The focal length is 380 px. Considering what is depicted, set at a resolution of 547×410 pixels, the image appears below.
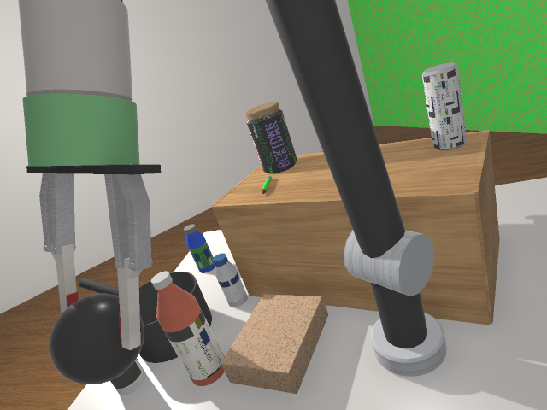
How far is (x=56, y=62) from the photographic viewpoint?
24.0cm

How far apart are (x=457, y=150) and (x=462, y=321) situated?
0.906ft

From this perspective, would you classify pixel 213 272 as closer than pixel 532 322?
No

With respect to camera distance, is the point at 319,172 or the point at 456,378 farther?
the point at 319,172

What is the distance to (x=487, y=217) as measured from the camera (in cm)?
58.2

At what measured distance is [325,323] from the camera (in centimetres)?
69.8

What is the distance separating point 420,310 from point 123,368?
0.408 meters

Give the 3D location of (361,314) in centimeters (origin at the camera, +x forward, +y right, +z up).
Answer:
(68.8, 15.8, -19.9)

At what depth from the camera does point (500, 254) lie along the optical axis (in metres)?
0.715

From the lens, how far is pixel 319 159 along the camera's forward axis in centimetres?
81.2

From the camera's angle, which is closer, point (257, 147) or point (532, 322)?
point (532, 322)

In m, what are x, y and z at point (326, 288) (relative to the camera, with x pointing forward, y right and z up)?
(0.716, 0.100, -0.157)

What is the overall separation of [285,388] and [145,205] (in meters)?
0.447

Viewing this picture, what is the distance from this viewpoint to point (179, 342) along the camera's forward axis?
24.23 inches

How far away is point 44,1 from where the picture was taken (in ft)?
0.773

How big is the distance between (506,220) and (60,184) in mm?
827

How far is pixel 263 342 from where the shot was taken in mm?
635
